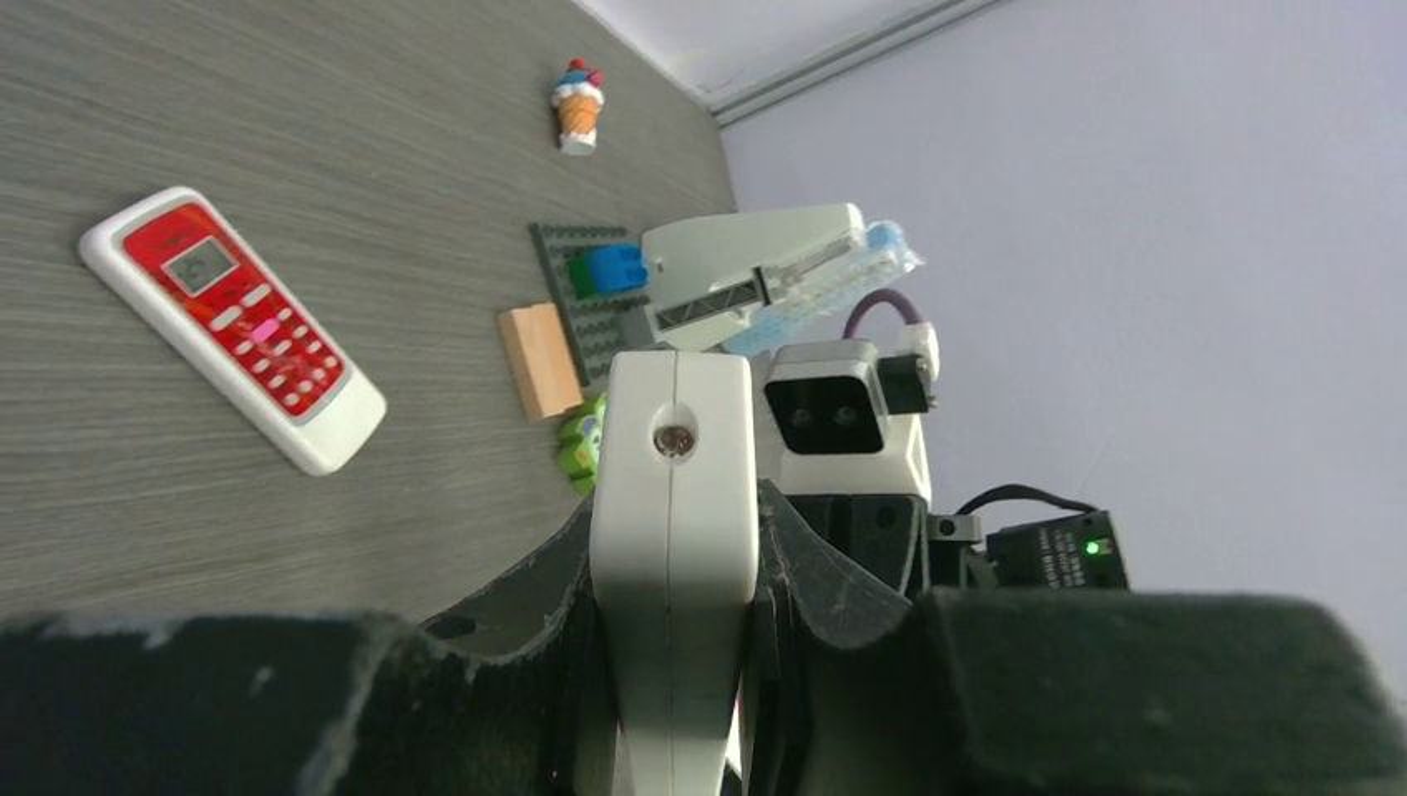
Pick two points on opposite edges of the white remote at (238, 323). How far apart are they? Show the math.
Real span ~ 5.2 cm
Opposite edges: (196, 369), (278, 282)
Span in the image = sqrt((278 - 196)**2 + (369 - 282)**2) = 120 px
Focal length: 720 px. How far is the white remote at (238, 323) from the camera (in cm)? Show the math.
Distance from the camera = focal length * real span / span in the image = 720 * 5.2 / 120 = 31.2 cm
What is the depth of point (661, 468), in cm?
9.4
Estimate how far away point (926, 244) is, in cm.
88.0
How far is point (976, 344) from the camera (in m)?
0.850
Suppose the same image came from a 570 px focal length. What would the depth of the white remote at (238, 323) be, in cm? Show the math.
Distance from the camera = focal length * real span / span in the image = 570 * 5.2 / 120 = 24.7 cm
